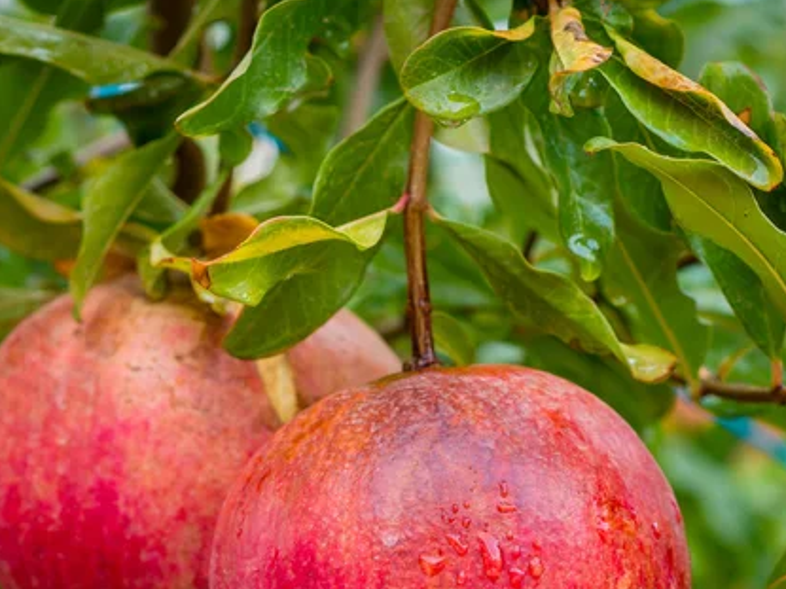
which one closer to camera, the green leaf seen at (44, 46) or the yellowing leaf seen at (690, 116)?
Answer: The yellowing leaf
